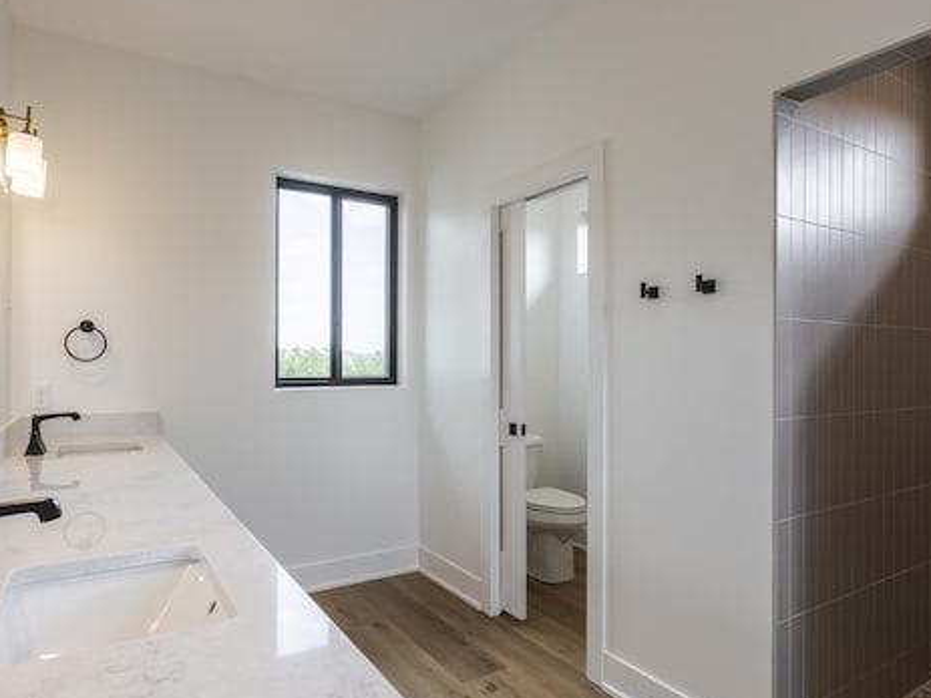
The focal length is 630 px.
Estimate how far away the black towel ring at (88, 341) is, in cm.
284.6
